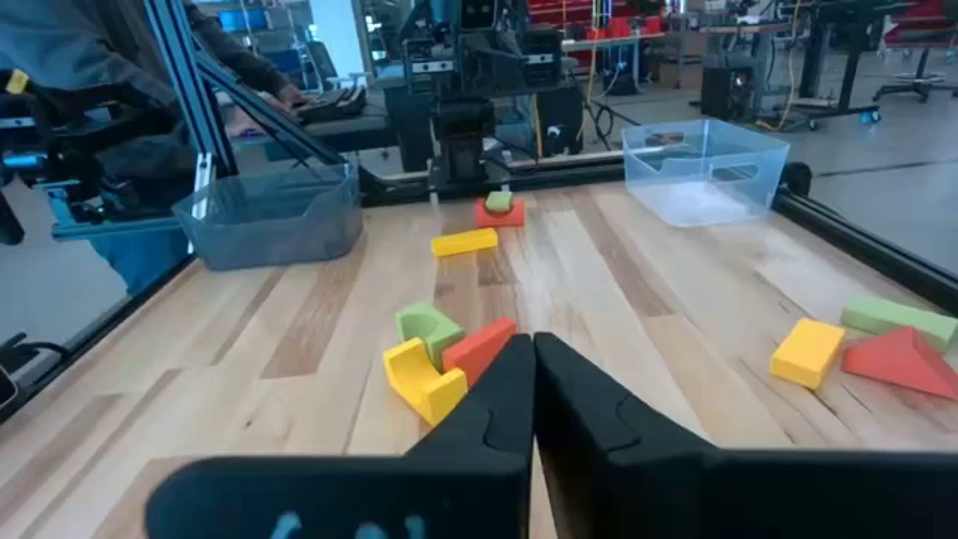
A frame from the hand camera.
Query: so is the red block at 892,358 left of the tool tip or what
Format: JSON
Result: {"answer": false}
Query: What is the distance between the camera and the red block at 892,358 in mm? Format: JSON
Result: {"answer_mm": 307}
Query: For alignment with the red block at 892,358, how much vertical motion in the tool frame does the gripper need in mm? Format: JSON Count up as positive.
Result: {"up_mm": -102}
